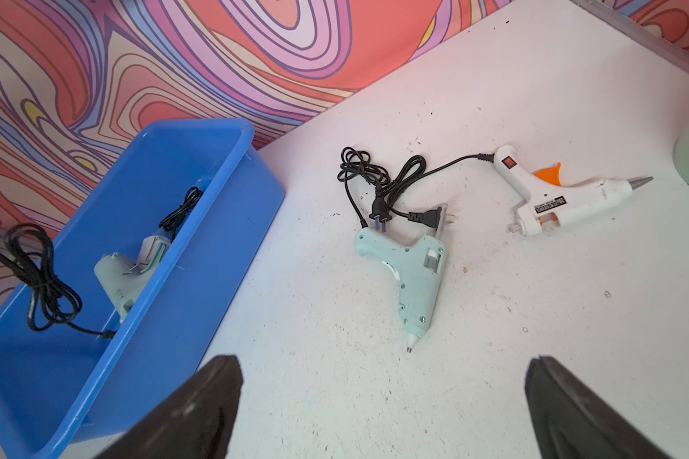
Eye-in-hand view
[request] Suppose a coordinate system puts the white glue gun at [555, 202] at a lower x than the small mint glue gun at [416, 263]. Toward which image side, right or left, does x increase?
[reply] left
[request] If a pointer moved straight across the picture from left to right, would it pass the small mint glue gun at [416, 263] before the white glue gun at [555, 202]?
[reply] yes
